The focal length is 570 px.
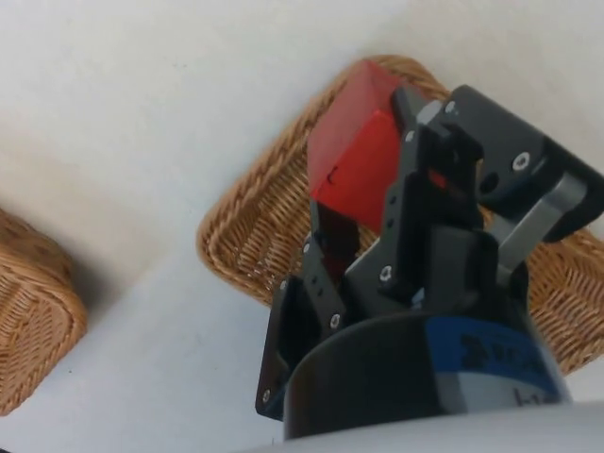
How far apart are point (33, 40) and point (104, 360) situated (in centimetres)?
30.7

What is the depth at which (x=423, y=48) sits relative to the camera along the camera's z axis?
363mm

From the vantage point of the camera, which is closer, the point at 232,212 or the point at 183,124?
the point at 232,212

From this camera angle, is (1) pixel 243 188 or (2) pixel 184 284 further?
(2) pixel 184 284

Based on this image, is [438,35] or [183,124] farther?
[183,124]

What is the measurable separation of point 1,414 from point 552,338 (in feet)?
1.537

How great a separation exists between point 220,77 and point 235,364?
28.6 centimetres

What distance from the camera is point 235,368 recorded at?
0.555 meters

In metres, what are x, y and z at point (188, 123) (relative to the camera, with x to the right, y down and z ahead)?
(-0.080, -0.079, 0.400)

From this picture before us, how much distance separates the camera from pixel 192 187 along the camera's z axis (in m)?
0.431

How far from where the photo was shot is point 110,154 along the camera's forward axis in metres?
0.417

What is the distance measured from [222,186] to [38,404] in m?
0.345

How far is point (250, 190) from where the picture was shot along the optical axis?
1.161ft

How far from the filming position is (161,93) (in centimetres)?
38.7

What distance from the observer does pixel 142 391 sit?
0.580m

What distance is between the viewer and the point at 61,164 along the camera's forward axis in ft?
1.391

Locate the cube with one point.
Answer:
(354,160)

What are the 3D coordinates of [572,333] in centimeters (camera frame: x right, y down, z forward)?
(21.3, 7.7, 45.8)
